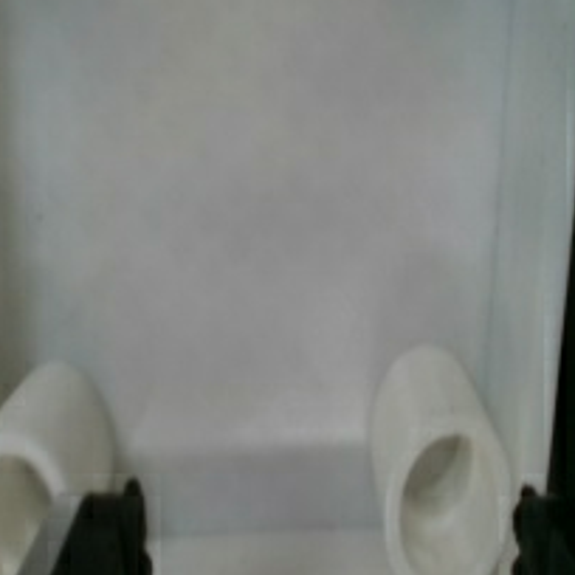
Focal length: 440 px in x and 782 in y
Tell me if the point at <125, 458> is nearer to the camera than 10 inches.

Yep.

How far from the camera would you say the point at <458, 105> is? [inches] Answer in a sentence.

The camera is 5.3 inches from the point at <458, 105>.

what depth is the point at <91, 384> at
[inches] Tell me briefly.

5.9 inches.

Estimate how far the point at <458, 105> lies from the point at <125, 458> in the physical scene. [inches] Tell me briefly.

5.0 inches or so.

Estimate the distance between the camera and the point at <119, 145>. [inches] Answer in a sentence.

Its depth is about 5.4 inches.

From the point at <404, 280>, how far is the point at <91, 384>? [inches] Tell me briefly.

Roughly 4.1 inches.

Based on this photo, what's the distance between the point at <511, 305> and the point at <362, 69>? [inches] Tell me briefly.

2.6 inches

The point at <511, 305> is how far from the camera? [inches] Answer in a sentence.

The camera is 5.6 inches from the point at <511, 305>.

